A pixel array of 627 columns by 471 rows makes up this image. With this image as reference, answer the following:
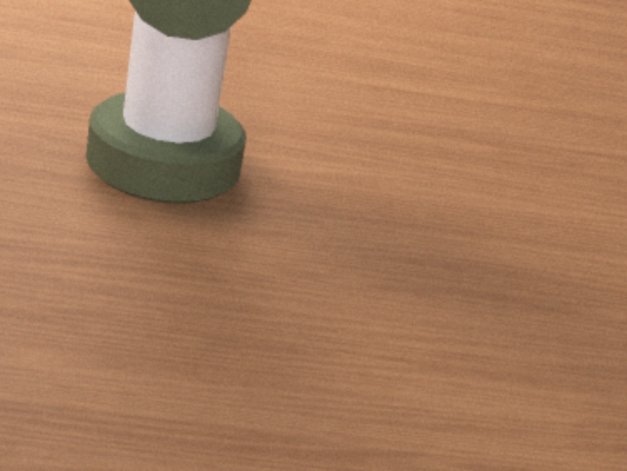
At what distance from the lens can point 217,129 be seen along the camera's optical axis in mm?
813

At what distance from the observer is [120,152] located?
0.771 m

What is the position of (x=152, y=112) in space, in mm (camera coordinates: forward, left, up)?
(776, 103, 78)

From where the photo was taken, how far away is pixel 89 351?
636 mm

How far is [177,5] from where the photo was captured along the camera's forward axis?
0.725 m

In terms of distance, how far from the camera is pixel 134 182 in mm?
776

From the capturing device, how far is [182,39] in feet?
2.459

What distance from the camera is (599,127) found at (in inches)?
40.55

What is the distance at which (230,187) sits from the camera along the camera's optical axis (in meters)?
0.809

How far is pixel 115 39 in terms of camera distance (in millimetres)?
1006
